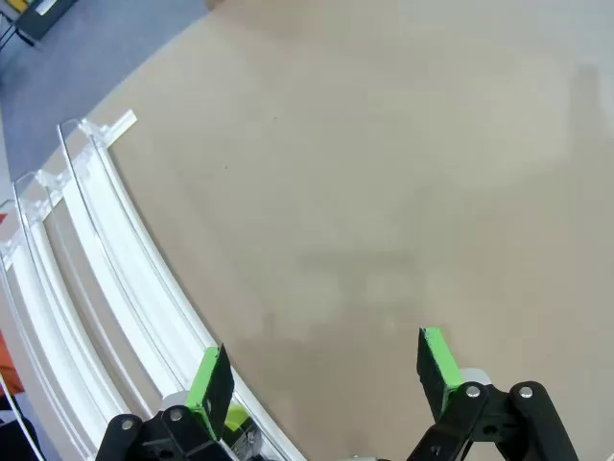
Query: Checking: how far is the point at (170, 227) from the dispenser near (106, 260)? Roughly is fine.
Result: 3 in
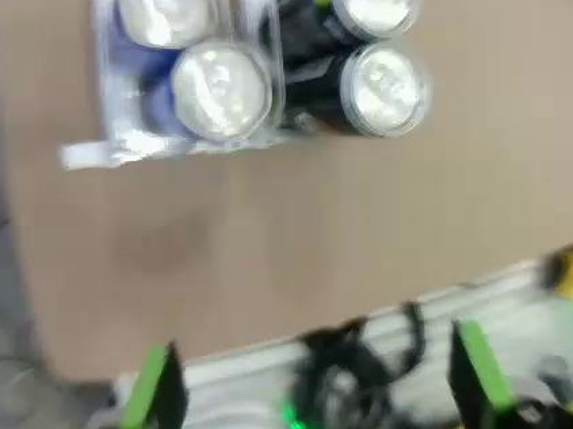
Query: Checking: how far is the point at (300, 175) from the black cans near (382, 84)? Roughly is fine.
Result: 6 in
